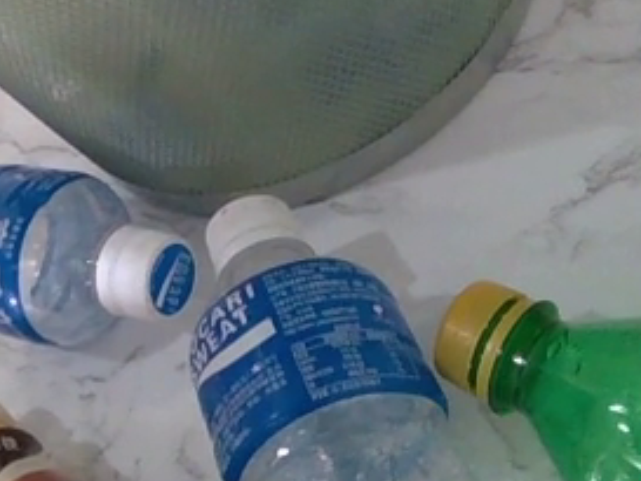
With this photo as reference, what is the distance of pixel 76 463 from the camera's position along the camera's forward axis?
0.32 metres

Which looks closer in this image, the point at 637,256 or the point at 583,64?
the point at 637,256

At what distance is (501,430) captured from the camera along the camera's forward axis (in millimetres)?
275

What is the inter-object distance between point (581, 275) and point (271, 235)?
94mm

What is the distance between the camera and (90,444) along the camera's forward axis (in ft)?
1.07

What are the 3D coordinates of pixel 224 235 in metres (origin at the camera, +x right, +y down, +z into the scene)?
(-0.031, -0.002, 0.288)

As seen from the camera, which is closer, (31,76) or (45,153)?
(31,76)

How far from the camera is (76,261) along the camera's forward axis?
1.001ft

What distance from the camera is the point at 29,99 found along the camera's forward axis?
312mm

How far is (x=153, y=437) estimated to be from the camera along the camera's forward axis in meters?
0.32

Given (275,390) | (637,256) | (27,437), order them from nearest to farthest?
1. (275,390)
2. (637,256)
3. (27,437)

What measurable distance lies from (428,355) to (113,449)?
11.5 cm

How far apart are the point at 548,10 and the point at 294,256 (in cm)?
14.1

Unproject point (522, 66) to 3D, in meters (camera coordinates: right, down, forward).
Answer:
(0.071, -0.062, 0.335)

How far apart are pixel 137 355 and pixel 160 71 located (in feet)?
0.37

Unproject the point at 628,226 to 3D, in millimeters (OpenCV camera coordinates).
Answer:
(92, -5, 292)

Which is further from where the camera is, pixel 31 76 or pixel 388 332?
pixel 31 76

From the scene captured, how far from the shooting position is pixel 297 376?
235mm

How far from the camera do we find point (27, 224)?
11.89 inches

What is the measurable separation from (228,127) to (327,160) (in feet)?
0.13

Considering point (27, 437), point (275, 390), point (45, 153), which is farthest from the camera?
point (45, 153)

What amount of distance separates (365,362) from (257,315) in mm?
32

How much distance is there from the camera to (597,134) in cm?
31.1
